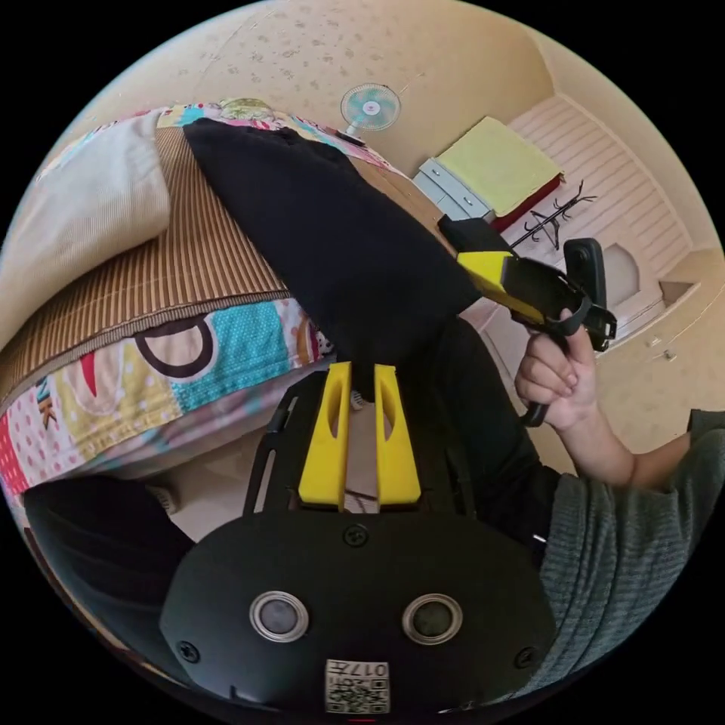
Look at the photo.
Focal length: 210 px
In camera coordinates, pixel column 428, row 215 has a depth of 32 in.
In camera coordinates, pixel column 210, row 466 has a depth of 24 in.
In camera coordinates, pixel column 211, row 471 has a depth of 24 in.
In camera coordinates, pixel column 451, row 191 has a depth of 64 in.
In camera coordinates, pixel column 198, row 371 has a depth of 6 in.
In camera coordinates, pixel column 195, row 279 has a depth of 7 in.
